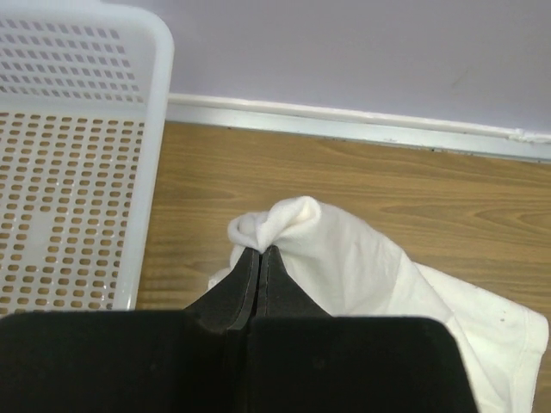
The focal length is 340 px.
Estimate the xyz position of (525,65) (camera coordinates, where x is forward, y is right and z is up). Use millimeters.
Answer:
(283, 210, 123)

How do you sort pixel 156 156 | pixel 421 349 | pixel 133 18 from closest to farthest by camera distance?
1. pixel 421 349
2. pixel 156 156
3. pixel 133 18

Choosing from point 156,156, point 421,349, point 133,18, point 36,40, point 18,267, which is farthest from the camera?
point 18,267

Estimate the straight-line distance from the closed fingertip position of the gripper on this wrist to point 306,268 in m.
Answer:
0.025

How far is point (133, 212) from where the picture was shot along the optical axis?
220 millimetres

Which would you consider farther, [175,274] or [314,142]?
[314,142]

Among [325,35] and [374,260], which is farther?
[325,35]

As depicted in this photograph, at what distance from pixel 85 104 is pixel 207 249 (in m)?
0.195

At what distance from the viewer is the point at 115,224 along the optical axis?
1.043 ft

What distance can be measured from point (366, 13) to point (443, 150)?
183 mm

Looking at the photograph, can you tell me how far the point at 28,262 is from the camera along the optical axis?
1.006 ft

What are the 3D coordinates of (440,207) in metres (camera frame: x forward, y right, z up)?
(0.343, 0.166, 0.003)

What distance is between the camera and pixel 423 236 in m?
0.334

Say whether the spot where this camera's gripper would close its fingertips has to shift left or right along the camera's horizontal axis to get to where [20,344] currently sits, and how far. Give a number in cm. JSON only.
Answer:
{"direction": "left", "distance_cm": 1.8}

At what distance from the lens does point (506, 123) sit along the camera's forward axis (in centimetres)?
36.6

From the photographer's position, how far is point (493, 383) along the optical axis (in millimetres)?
283

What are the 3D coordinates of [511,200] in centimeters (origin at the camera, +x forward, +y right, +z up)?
(34.9, 24.5, 1.1)

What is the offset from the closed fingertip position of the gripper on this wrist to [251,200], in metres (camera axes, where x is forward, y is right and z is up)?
(0.186, -0.019, 0.028)

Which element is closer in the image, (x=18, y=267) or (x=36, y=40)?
(x=36, y=40)

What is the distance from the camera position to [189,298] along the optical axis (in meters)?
0.310

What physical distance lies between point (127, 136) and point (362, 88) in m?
0.240

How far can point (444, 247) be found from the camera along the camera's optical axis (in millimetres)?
333

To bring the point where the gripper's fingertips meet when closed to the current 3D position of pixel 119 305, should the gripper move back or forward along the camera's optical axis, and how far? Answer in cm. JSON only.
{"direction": "forward", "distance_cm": 5.8}

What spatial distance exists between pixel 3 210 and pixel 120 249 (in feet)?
0.396

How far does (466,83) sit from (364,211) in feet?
0.496

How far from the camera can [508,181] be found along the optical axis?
1.161ft

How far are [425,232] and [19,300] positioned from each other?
0.387 meters
